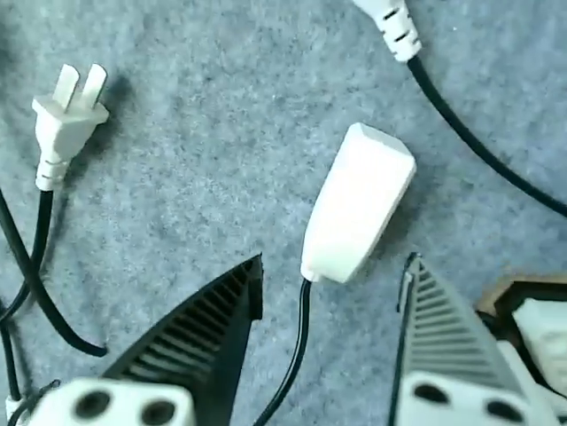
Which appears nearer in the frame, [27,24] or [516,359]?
[516,359]

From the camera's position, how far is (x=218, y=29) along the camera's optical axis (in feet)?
0.453

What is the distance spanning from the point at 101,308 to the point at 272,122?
4.68 inches

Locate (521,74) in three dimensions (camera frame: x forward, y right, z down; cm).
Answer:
(13.2, 7.8, -4.6)

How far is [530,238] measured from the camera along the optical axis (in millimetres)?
151

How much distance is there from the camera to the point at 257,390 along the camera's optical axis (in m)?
0.193

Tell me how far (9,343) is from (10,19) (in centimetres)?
15.0

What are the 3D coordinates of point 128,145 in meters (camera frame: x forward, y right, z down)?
(0.157, -0.061, -0.026)

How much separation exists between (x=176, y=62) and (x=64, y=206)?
79mm

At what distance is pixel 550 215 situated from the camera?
147 millimetres

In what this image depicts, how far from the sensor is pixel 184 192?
16.1 centimetres

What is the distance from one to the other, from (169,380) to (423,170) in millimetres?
111

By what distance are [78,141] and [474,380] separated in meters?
0.146

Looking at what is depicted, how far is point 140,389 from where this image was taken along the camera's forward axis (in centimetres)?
7.6

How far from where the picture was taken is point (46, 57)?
14.8 cm

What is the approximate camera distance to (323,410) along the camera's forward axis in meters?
0.194

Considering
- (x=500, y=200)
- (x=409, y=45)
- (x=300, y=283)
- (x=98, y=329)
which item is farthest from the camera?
(x=98, y=329)

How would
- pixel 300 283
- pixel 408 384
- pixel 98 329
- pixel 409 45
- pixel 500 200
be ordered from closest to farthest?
pixel 408 384, pixel 409 45, pixel 500 200, pixel 300 283, pixel 98 329

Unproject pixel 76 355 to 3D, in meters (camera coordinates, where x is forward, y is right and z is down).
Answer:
(0.200, -0.103, 0.070)

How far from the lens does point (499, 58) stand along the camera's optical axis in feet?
0.431

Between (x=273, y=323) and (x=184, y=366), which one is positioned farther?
(x=273, y=323)

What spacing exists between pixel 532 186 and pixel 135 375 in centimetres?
14.1
